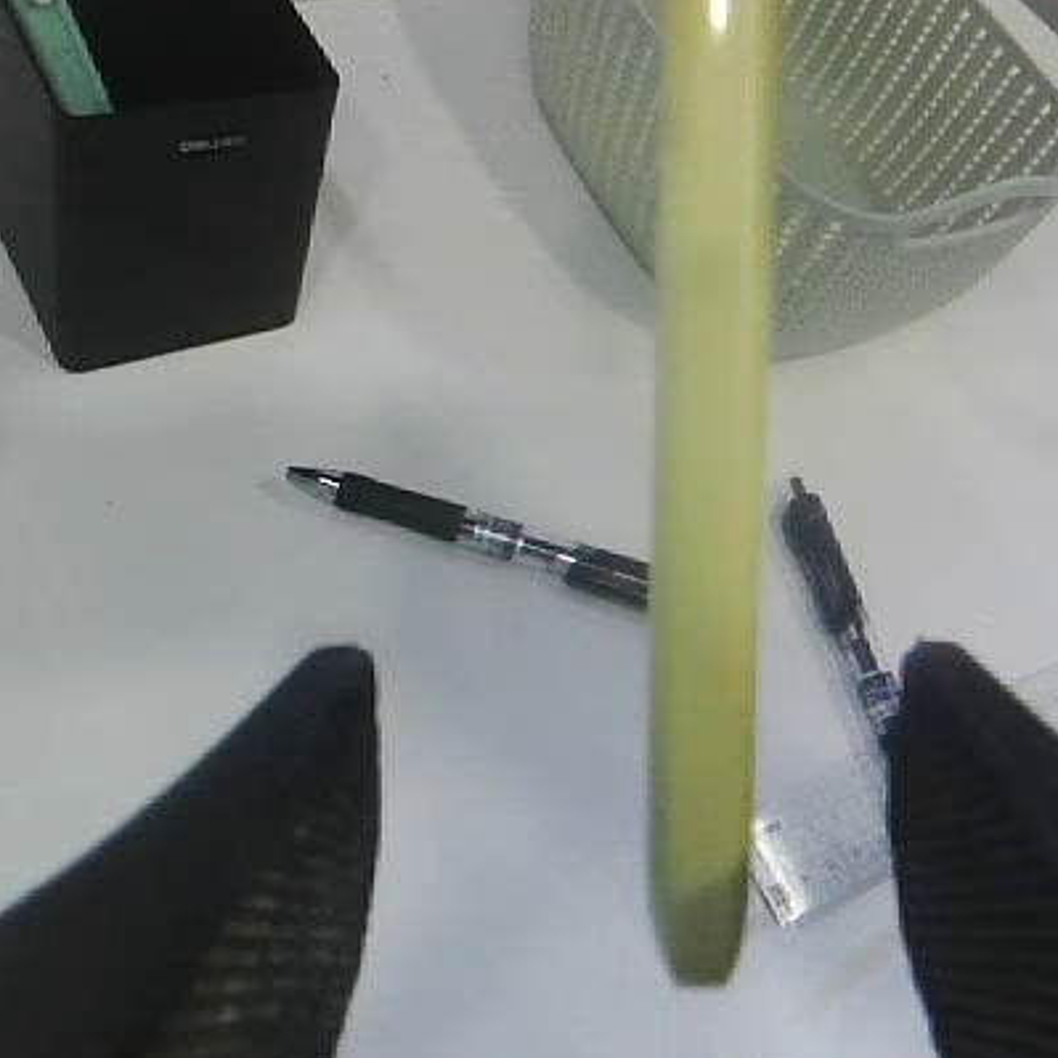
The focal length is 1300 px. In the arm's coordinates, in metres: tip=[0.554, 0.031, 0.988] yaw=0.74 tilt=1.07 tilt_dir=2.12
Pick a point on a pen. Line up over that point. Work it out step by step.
Pen: pixel (597, 571)
Spot straight below the gripper: (637, 738)
Offset right in the image ≈ 0.064 m (measured in the arm's xy plane; from this camera angle, the point appears left of the landing spot)
Offset up in the image ≈ 0.149 m
Image right, in the arm's axes = (cos(yaw), sin(yaw)) = (cos(0.74), sin(0.74)) = (0.738, 0.674)
Image up, in the arm's axes = (-sin(yaw), cos(yaw)) = (-0.674, 0.738)
Move = offset right × image right + offset up × image up = 0.064 × (0.738, 0.674) + 0.149 × (-0.674, 0.738) = (-0.053, 0.153) m
Goal = tip + move = (0.554, 0.031) + (-0.053, 0.153) = (0.501, 0.184) m
Length of the move = √((-0.053)² + 0.153²) = 0.162 m
Already lined up (within 0.02 m)? 0.162 ≥ 0.02, so no
